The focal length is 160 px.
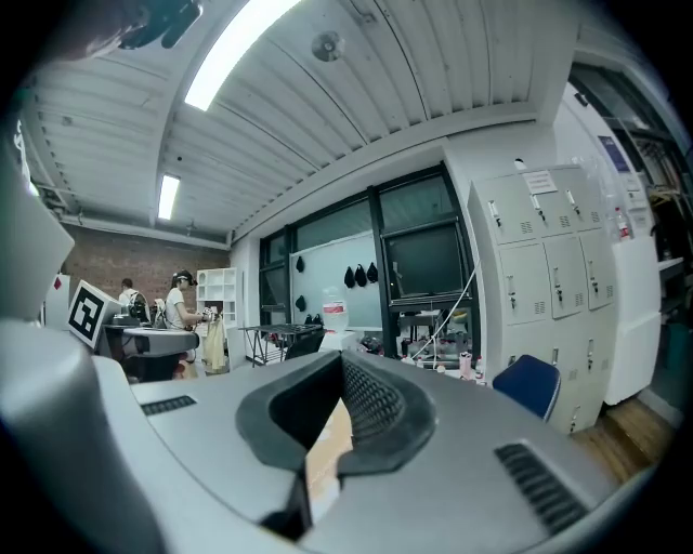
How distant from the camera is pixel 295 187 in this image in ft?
7.67

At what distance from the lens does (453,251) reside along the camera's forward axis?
1.57m

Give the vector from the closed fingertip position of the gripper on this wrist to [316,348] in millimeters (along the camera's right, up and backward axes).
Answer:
(-204, -558, -1114)

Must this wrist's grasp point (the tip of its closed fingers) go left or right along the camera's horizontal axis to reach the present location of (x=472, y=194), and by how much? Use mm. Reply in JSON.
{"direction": "right", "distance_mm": 888}

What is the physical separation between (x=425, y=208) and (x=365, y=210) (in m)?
0.80

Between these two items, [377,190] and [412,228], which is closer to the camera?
[412,228]

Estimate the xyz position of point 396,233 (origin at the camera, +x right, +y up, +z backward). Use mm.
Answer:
(610, 445, -1785)

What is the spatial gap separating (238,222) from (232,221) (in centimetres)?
14.5

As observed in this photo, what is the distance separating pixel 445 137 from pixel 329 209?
71.74 inches

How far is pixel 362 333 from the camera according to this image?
2.13 m

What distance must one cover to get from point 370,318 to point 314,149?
7.175 ft

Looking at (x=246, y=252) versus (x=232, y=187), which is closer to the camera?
(x=232, y=187)

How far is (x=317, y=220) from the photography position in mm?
2696

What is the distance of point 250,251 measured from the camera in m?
3.30

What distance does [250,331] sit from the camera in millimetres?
3003

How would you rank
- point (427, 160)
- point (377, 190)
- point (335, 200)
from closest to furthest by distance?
point (427, 160), point (377, 190), point (335, 200)

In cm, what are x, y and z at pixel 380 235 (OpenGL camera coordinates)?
(44.0, 43.5, -187.6)

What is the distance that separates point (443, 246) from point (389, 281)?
28.45 inches

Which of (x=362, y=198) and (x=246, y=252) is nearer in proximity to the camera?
(x=362, y=198)

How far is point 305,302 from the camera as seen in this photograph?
259.8cm

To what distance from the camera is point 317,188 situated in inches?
83.93

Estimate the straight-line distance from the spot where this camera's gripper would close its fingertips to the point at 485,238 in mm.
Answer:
1199

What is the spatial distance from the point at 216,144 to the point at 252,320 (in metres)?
3.12

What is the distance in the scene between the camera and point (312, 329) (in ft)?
5.56

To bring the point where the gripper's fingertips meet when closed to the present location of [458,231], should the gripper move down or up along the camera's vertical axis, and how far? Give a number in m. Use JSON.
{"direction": "up", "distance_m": 0.472}

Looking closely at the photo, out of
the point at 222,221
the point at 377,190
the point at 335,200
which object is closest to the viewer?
the point at 377,190

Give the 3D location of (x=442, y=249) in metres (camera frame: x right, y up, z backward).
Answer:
(1.087, 0.250, -1.628)
